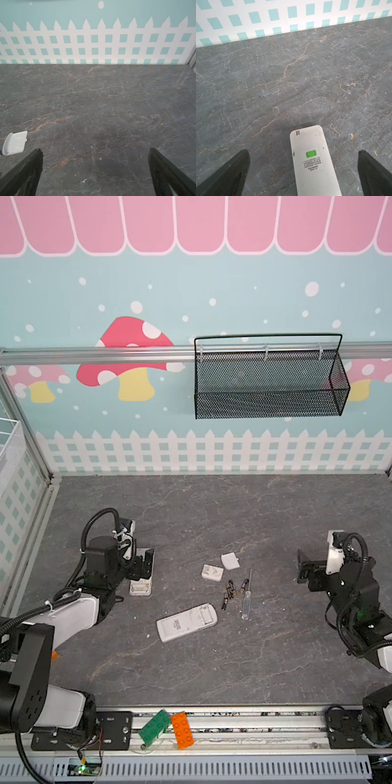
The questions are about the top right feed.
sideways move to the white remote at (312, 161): Right by 1.6cm
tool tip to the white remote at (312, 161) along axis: 3.8cm
